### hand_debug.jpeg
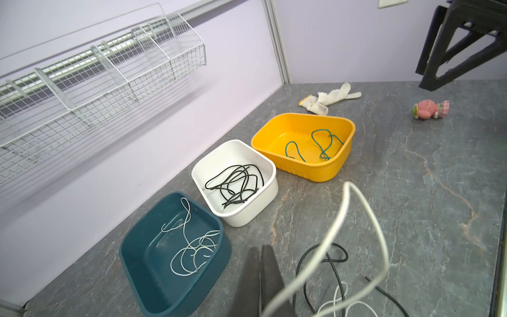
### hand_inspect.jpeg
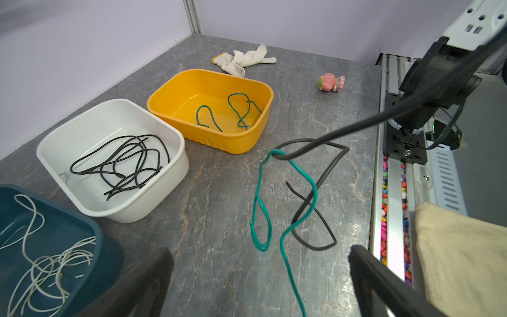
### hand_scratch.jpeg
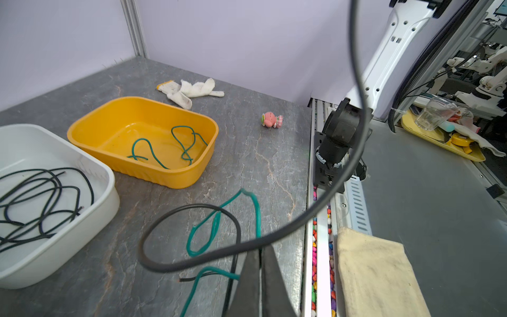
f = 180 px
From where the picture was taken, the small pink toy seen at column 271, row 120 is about 50.1 cm away.
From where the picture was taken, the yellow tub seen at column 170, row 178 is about 30.4 cm away.
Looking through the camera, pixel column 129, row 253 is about 26.1 cm away.
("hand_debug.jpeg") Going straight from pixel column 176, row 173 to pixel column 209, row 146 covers 16.3 cm.
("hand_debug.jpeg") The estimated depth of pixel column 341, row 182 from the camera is 38.1 cm.
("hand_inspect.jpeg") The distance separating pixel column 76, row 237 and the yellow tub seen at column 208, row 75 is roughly 37.1 cm.
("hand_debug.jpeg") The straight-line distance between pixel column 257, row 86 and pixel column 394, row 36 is 51.8 cm.
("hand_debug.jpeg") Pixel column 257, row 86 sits 85.0 cm from the camera.
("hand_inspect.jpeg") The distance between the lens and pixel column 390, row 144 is 35.1 cm.
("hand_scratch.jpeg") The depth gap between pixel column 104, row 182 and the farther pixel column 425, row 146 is 30.1 cm.
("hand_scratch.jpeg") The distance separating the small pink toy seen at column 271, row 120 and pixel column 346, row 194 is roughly 25.9 cm.
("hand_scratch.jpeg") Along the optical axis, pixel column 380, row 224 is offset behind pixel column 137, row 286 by 13.1 cm.
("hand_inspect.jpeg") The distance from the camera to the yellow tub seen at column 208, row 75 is 42.5 cm.
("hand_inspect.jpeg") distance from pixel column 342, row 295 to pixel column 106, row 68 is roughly 75.3 cm
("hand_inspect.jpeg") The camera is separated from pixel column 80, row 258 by 25.4 cm.
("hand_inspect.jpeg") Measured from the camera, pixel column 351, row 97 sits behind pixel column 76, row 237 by 18.2 cm.
